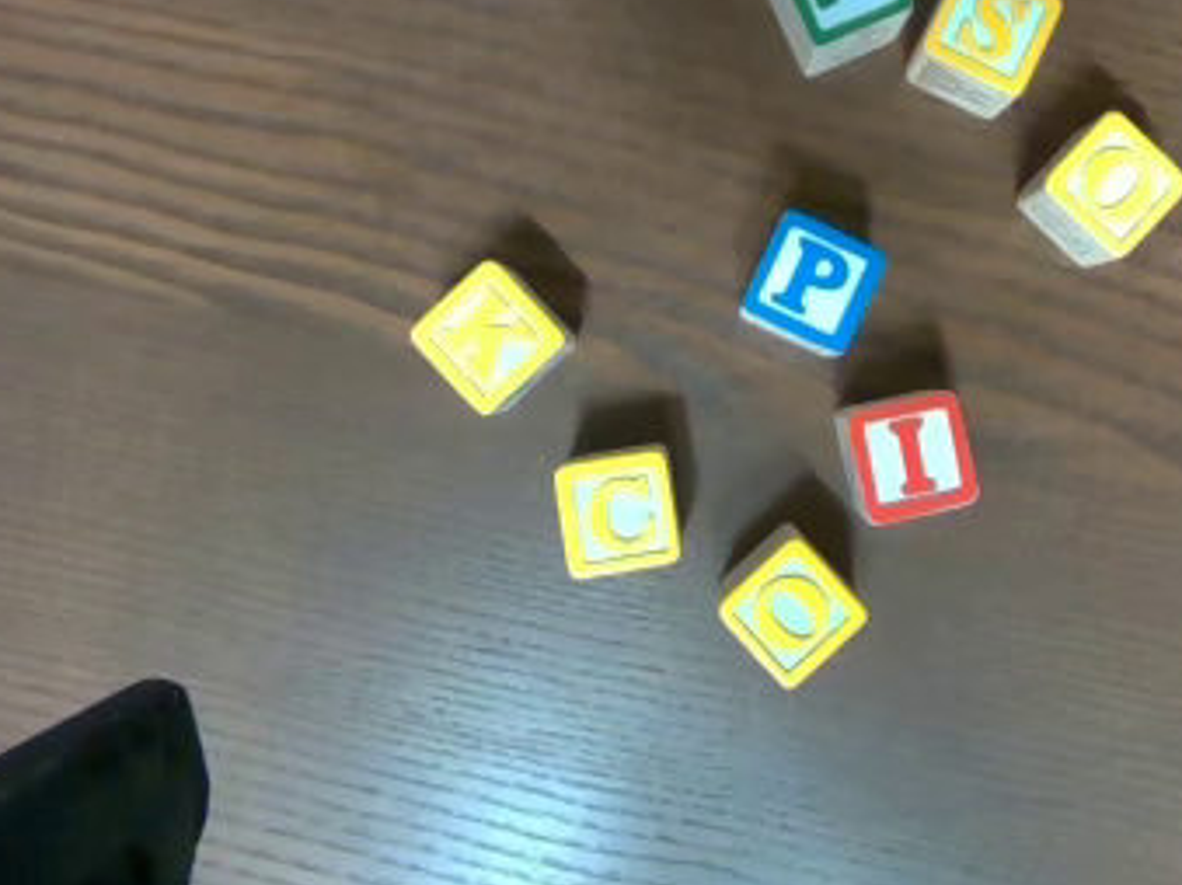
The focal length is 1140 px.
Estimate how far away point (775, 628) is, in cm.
29.7
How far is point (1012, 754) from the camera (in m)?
0.328
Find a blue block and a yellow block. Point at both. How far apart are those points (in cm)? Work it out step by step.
Blue block: at (821, 273), depth ≈ 29.9 cm
Yellow block: at (611, 489), depth ≈ 29.6 cm
Gap across the image ≈ 7.9 cm
Depth gap = 29.9 − 29.6 = 0.3 cm
Total distance = √(gap across the image² + depth gap²) = √(7.9² + 0.3²) = 7.9 cm
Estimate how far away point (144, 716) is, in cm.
8.9
